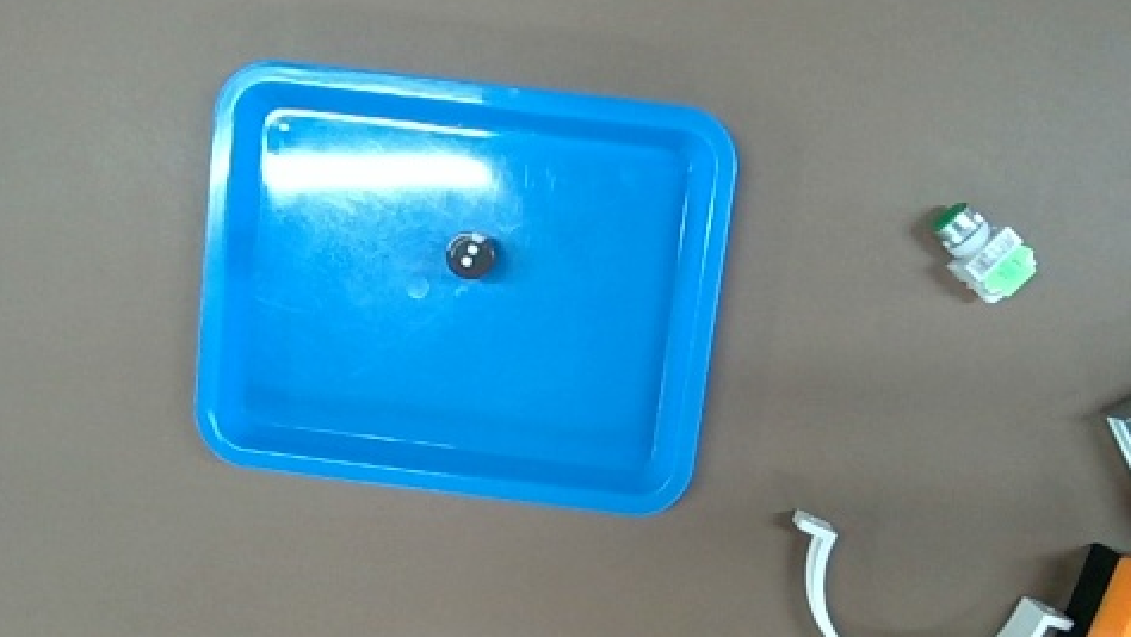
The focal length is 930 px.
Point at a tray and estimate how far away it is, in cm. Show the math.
Position in the image: (261, 409)
Edges: (203, 260), (716, 317)
Span in pixels = √((716 − 203)² + (317 − 260)²) = 516 px
Physical span ≈ 33.4 cm
Depth = focal length × physical span ÷ span in pixels = 930 × 33.4 ÷ 516 = 60.2 cm
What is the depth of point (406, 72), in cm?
60.2
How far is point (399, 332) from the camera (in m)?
0.627
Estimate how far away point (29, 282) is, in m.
0.631
